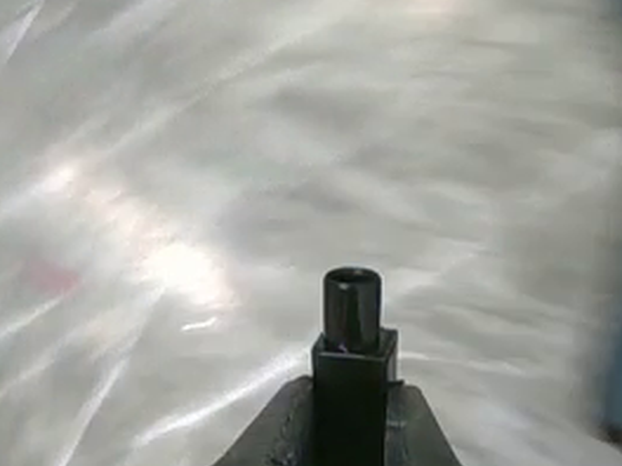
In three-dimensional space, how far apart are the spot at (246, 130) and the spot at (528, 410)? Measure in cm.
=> 11.2 cm
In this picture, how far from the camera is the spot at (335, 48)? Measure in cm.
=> 25.8 cm
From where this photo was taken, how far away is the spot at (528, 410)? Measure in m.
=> 0.254 m
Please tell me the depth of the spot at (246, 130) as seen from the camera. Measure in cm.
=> 26.4 cm
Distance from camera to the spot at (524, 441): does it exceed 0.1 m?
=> yes
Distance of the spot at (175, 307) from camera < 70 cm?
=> yes
